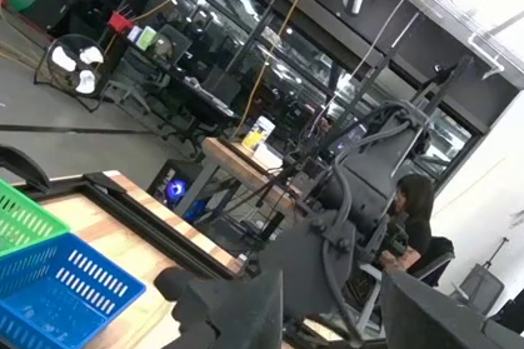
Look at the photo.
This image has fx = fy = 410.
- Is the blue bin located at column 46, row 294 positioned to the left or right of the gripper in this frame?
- Left, that's it.
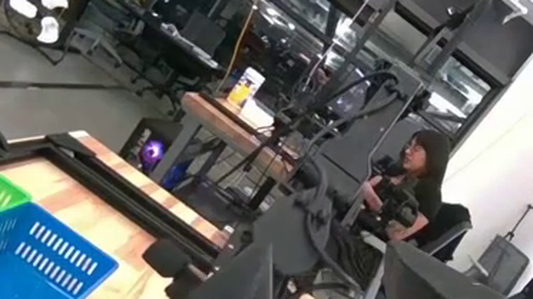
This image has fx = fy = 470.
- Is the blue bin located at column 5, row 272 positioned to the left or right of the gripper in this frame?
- Left, that's it.
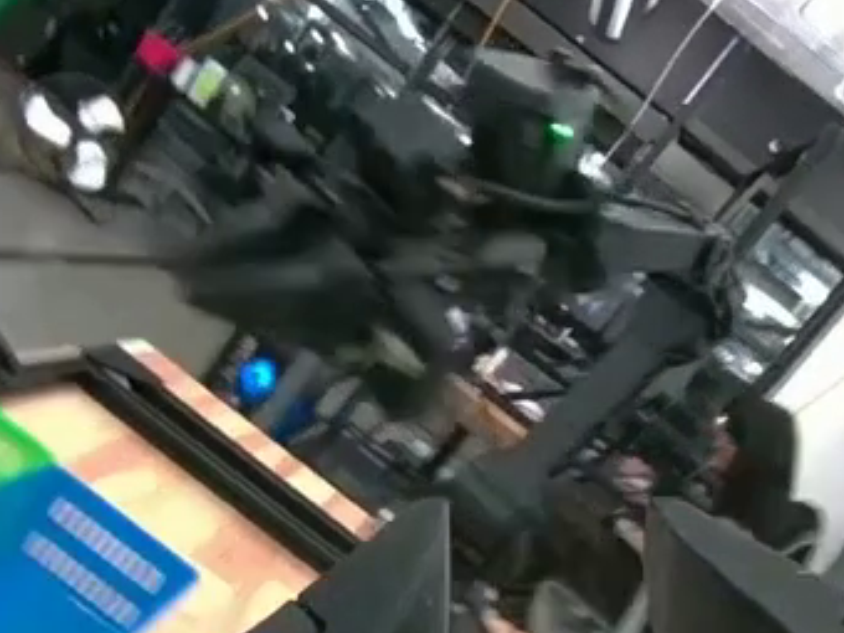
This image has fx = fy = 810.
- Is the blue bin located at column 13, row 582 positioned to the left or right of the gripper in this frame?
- Left, that's it.
